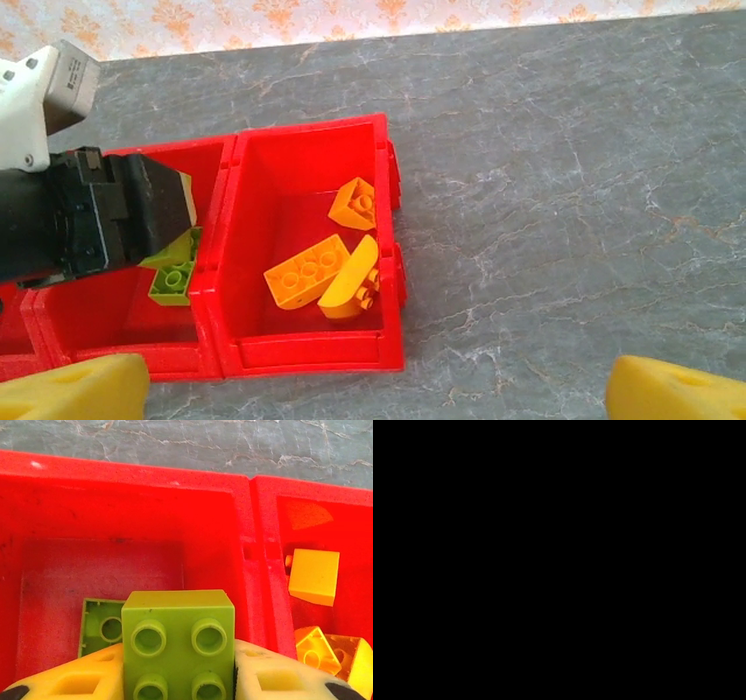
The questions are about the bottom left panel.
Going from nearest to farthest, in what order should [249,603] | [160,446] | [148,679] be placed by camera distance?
[148,679] → [249,603] → [160,446]

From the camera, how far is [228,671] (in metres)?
0.076

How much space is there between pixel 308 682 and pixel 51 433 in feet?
0.649

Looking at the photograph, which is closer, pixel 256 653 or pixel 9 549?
pixel 256 653

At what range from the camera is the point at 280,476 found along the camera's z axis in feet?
0.725

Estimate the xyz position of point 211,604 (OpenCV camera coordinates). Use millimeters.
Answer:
(7, 13, 76)

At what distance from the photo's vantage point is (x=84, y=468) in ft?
0.310

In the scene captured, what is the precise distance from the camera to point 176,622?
74mm

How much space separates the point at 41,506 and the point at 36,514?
0.011m

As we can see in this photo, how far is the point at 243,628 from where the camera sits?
104mm

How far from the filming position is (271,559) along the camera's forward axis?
109mm

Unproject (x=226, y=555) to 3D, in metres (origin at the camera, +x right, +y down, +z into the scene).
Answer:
(0.018, -0.002, 0.118)

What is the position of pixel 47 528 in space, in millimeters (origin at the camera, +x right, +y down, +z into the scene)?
(-75, -17, 139)

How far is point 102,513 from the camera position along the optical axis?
121 millimetres

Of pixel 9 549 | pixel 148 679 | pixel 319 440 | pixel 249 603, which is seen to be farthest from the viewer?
pixel 319 440

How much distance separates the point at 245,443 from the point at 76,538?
0.506 ft

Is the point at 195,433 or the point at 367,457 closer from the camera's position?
the point at 195,433

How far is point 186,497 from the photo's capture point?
11.0cm

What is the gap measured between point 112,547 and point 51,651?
0.069m

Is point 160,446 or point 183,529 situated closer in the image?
point 183,529

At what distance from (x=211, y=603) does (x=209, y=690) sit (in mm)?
26

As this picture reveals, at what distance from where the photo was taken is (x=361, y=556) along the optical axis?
0.181m

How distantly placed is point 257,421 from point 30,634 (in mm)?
233
